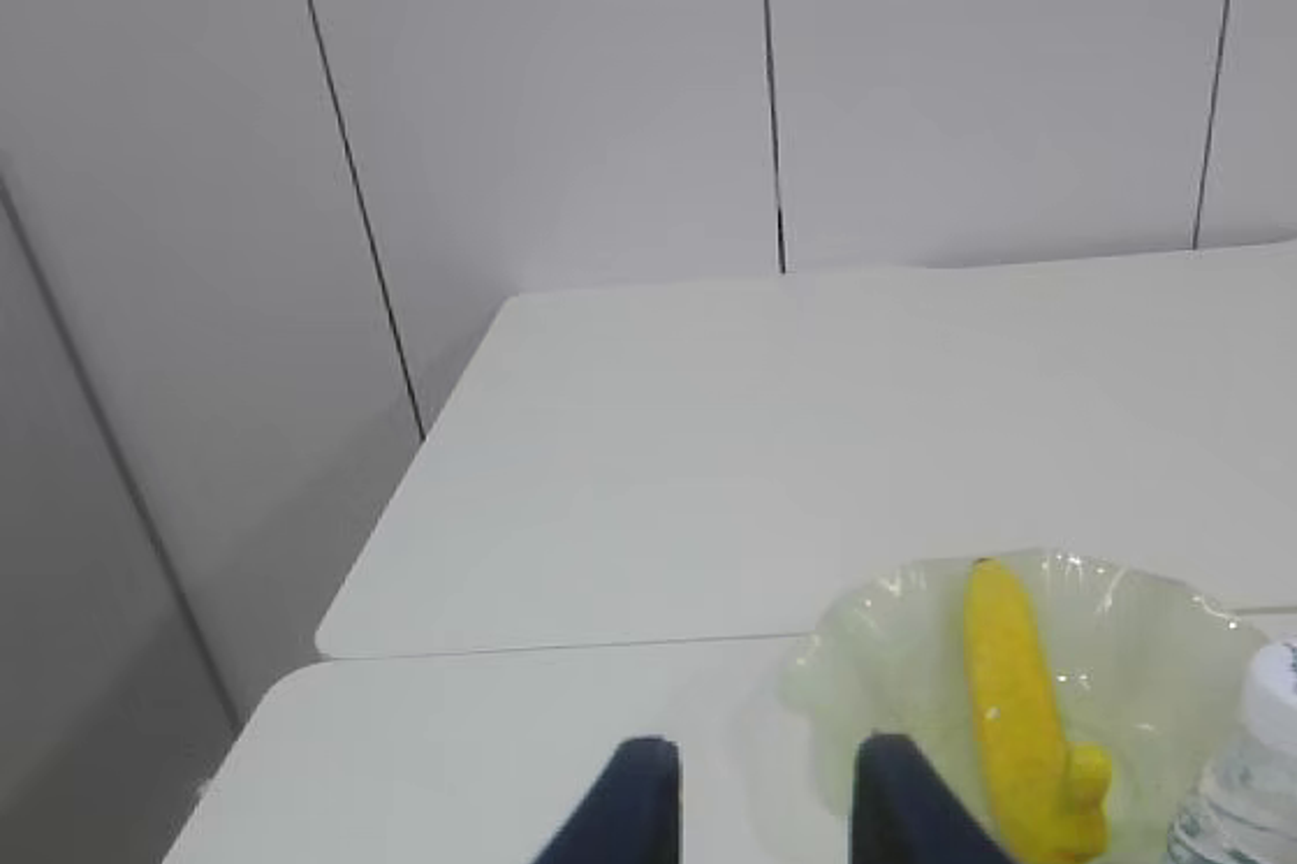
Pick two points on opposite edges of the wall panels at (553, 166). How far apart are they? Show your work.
Real size ≈ 39.8 cm
Edge pixels: (369, 212), (767, 113)
Size in pixels = √((767 - 369)² + (212 - 113)²) = 410 px
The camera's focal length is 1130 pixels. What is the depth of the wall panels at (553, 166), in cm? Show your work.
Depth = focal length × real size / size in pixels = 1130 × 39.8 / 410 = 109.7 cm
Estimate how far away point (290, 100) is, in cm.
105.3
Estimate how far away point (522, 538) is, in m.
0.744
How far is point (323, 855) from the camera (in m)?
0.519
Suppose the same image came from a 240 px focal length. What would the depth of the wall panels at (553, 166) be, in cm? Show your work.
Depth = focal length × real size / size in pixels = 240 × 39.8 / 410 = 23.3 cm
